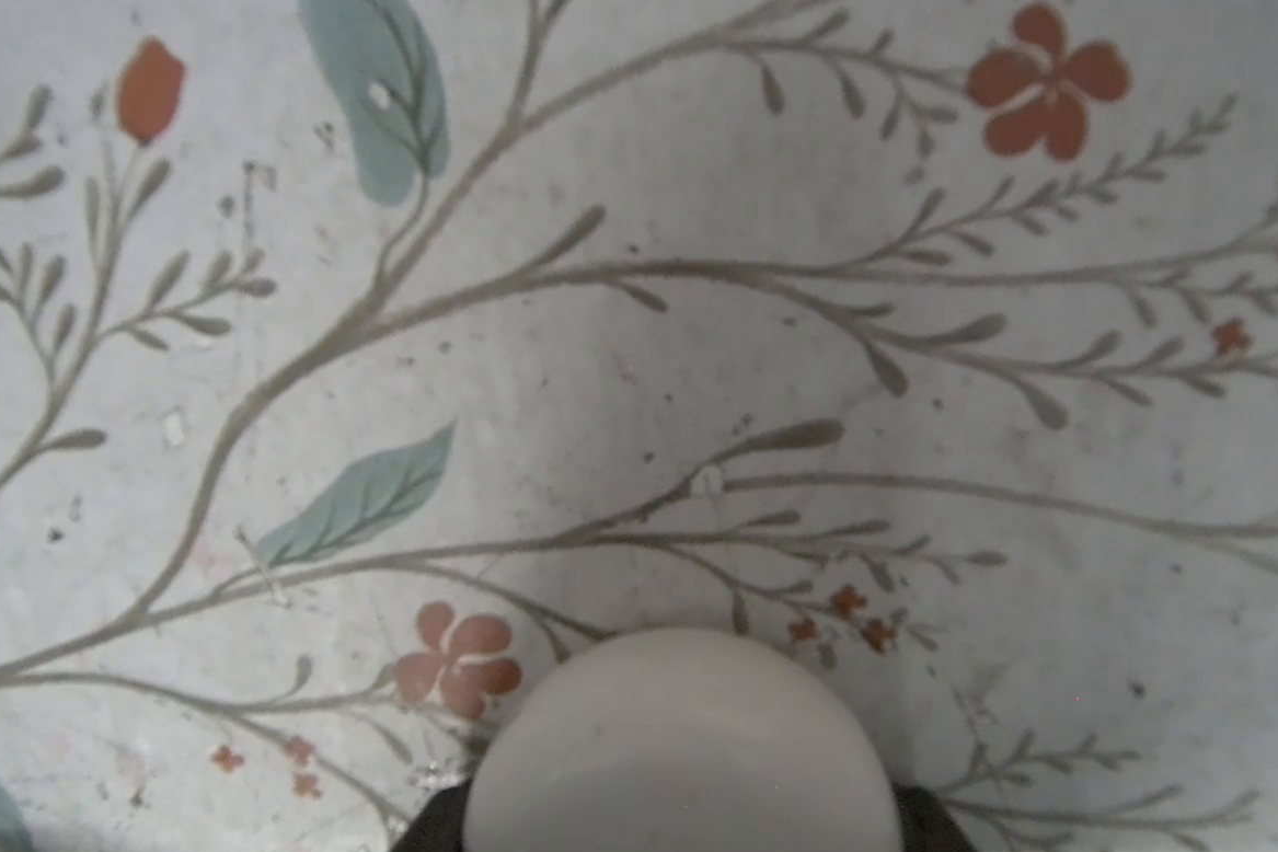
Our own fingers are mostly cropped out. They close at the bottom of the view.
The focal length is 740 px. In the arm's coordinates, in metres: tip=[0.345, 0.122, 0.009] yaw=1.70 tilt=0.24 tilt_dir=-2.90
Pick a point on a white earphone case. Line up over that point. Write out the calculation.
White earphone case: pixel (686, 844)
Where the gripper would land: (695, 827)
Error right in the image: about -0.001 m
Error up in the image: about 0.014 m (measured in the arm's xy plane; from this camera angle, the point appears below the landing spot)
Image right, in the arm's axes = (cos(yaw), sin(yaw)) = (cos(1.70), sin(1.70)) = (-0.129, 0.992)
Image up, in the arm's axes = (-sin(yaw), cos(yaw)) = (-0.992, -0.129)
Move = error right * image right + error up * image up = -0.001 * (-0.129, 0.992) + 0.014 * (-0.992, -0.129) = (-0.014, -0.003) m
Target = tip + move = (0.345, 0.122) + (-0.014, -0.003) = (0.331, 0.119) m
Length of the move = sqrt((-0.014)^2 + (-0.003)^2) = 0.014 m
Lined up before moving (within 0.02 m)? 0.014 < 0.02, so yes
